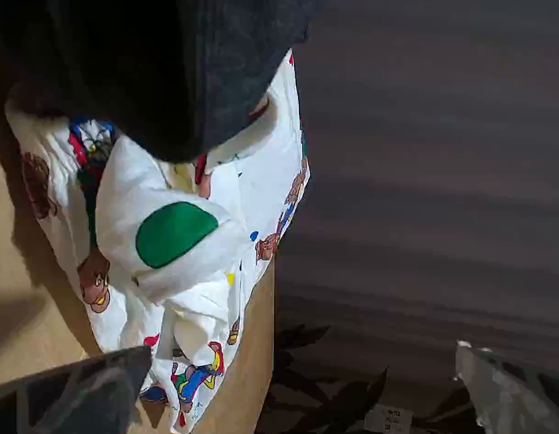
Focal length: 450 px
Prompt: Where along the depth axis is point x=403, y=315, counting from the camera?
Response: Its depth is about 127.2 centimetres.

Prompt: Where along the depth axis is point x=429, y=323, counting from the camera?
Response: Its depth is about 127.0 centimetres.

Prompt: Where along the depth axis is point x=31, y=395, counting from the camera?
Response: Its depth is about 7.9 centimetres.

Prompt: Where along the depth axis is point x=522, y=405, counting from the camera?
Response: Its depth is about 7.8 centimetres.

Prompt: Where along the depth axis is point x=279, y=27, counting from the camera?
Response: Its depth is about 10.4 centimetres.

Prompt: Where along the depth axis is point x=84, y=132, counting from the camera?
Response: Its depth is about 13.1 centimetres.

